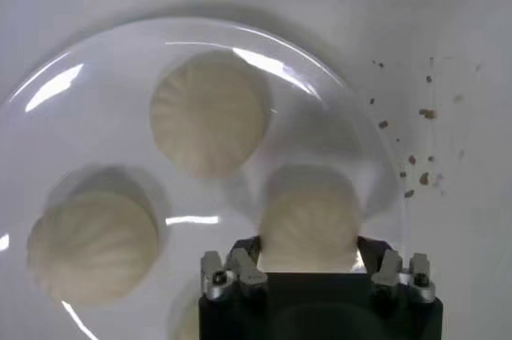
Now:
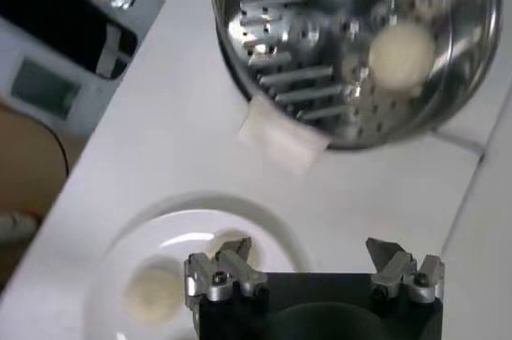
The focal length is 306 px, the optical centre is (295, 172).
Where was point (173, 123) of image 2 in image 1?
out of view
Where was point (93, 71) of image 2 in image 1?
out of view
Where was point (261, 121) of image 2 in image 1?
out of view
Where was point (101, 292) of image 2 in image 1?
out of view
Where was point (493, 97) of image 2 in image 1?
out of view
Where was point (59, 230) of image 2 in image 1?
out of view
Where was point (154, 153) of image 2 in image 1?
out of view
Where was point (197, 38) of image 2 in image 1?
out of view
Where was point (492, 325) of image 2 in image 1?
out of view
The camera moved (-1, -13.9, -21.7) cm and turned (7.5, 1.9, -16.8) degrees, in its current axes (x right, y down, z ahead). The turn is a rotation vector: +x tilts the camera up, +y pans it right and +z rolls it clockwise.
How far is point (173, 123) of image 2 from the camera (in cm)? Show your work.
Match in image 1: out of view, so can't triangulate
Depth by eye ≈ 45.0 cm
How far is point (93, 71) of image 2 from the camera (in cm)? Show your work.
Match in image 1: out of view, so can't triangulate
Depth by eye ≈ 87.8 cm
